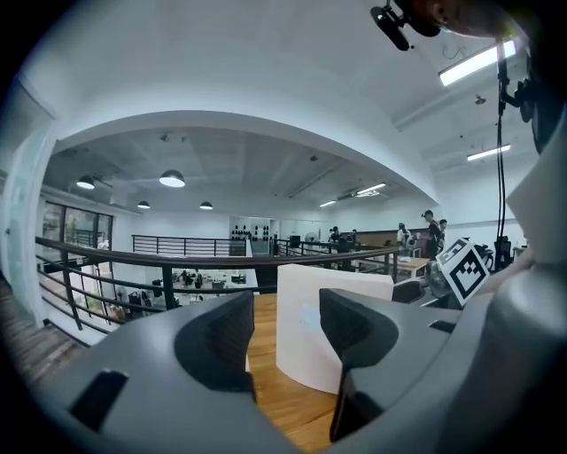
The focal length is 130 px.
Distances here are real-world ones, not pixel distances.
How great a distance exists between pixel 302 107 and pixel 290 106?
154mm

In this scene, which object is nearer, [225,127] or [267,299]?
[267,299]

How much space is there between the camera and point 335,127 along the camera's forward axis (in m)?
1.274

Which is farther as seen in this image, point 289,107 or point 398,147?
point 398,147

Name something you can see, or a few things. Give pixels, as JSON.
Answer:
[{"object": "upright box", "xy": [301, 328]}]

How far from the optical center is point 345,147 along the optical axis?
4.311 feet

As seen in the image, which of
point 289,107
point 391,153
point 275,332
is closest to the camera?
point 275,332

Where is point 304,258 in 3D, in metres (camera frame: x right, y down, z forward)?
(0.157, 0.270, 1.075)

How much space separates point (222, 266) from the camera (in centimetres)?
86.7

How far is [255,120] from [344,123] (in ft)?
3.646

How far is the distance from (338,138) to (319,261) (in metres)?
1.297

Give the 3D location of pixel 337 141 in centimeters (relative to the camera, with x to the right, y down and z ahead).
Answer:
(55.3, -89.7, 123.9)

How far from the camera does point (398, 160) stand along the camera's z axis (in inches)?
70.22

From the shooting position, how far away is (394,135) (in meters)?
1.936

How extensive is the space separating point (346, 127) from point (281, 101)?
85.5 cm

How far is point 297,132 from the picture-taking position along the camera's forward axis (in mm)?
1147

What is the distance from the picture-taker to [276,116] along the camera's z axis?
102.0 centimetres

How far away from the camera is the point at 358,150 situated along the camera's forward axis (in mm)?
1354
